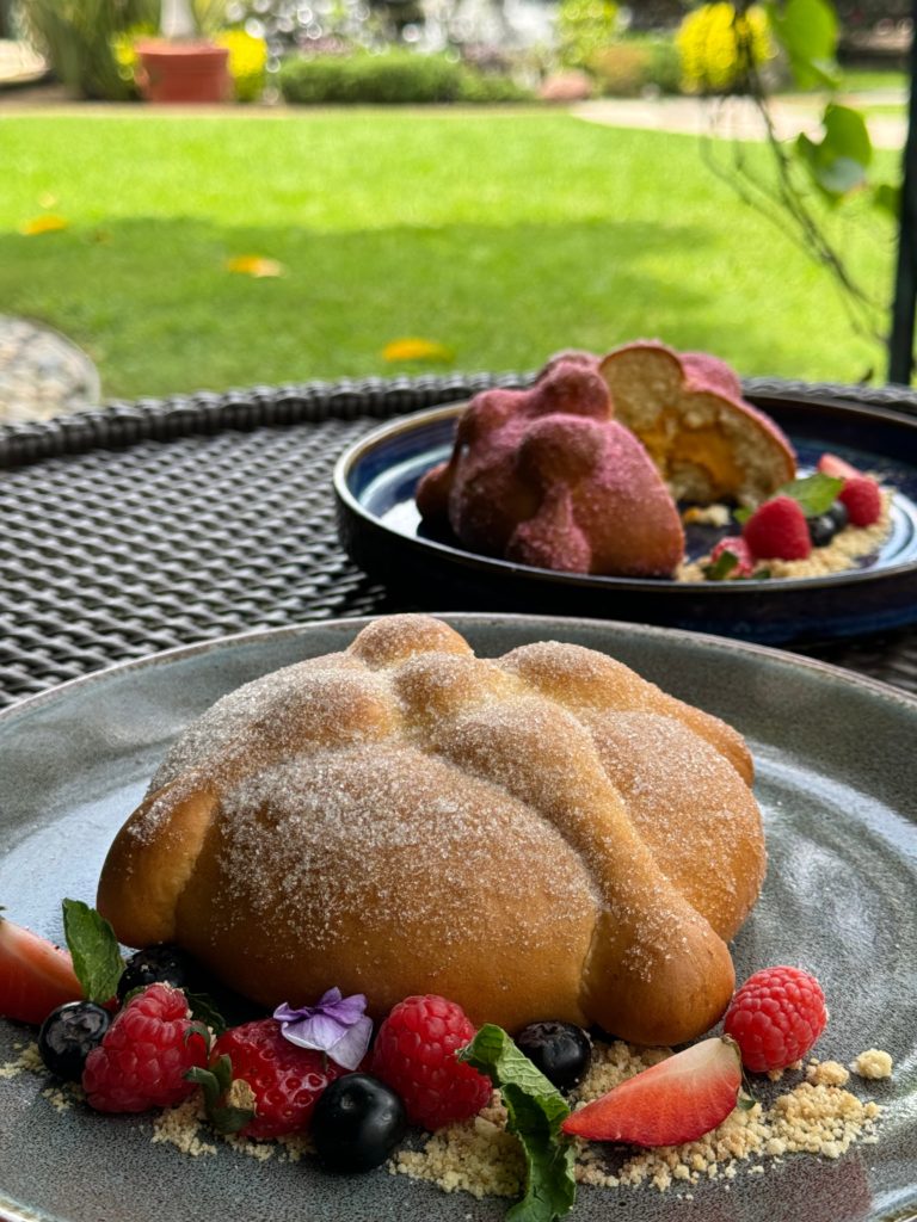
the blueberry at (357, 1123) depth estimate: 359 mm
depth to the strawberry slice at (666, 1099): 366 mm
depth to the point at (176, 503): 678 mm
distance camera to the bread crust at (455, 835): 396 mm
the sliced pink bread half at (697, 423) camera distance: 673 mm
